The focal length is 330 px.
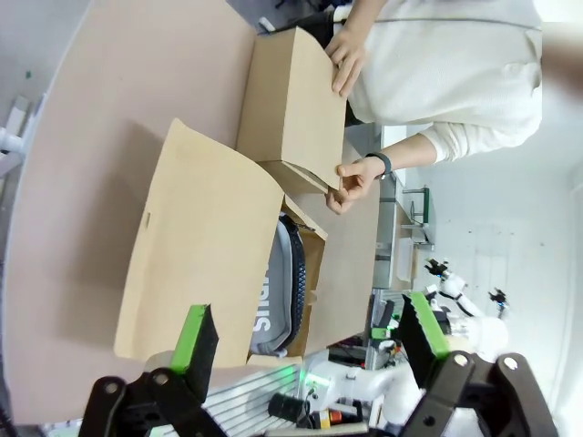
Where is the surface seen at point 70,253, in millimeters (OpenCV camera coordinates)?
(-217, 30, 274)

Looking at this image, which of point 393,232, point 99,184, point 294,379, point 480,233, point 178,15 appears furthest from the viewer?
point 480,233

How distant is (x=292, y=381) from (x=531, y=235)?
10.180ft

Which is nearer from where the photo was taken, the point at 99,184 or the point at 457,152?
the point at 99,184

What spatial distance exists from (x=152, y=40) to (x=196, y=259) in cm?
27.1

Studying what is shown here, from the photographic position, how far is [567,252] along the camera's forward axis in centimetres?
252.7

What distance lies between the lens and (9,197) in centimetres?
21.6

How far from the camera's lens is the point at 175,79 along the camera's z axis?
37.8 centimetres

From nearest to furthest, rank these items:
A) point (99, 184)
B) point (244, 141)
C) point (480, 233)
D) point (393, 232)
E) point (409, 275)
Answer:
point (99, 184) < point (244, 141) < point (393, 232) < point (409, 275) < point (480, 233)

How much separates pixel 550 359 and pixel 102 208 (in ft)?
12.087

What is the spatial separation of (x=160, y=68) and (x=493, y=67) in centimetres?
68.4

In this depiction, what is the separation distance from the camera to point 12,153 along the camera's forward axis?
220mm

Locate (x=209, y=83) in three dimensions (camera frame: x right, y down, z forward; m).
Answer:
(-0.116, -0.200, 0.435)

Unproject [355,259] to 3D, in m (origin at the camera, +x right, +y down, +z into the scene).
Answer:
(0.201, 0.114, 1.014)

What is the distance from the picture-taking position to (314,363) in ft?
3.532

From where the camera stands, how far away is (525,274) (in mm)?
2744

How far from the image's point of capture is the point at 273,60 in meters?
0.478

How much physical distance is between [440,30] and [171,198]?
68.6cm

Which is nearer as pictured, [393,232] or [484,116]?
[484,116]

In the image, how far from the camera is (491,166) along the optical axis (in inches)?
126.41

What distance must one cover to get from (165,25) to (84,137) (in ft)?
0.615

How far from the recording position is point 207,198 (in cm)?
33.8

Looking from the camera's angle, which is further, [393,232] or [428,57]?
[393,232]
